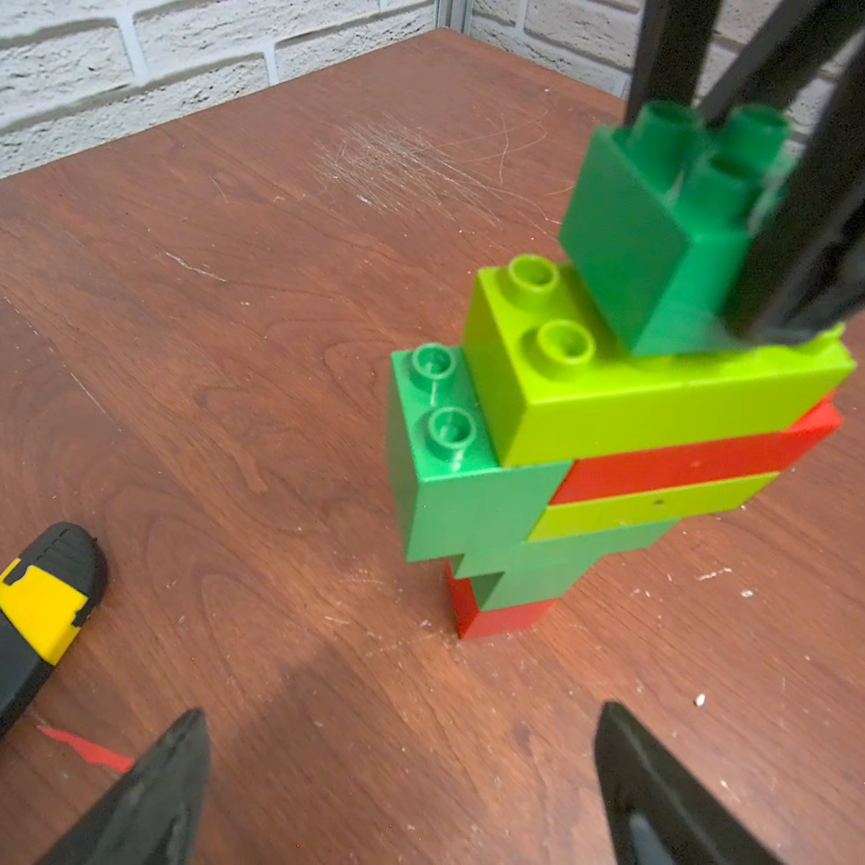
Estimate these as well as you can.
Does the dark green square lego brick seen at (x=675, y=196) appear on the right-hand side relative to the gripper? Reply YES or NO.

YES

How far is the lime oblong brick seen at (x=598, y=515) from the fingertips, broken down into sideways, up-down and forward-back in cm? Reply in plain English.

Roughly 4.3 cm to the right, 2.5 cm up and 2.9 cm forward.

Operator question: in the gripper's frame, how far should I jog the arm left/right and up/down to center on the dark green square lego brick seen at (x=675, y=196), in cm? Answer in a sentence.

Aligning the claw with the dark green square lego brick seen at (x=675, y=196) in the gripper's frame takes 3.8 cm to the right and 8.7 cm up.

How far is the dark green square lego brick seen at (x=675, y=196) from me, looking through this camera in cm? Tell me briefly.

Roughly 6.9 cm from the viewpoint.

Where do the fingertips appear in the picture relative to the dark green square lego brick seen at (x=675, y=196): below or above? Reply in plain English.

In the picture, the fingertips are below the dark green square lego brick seen at (x=675, y=196).

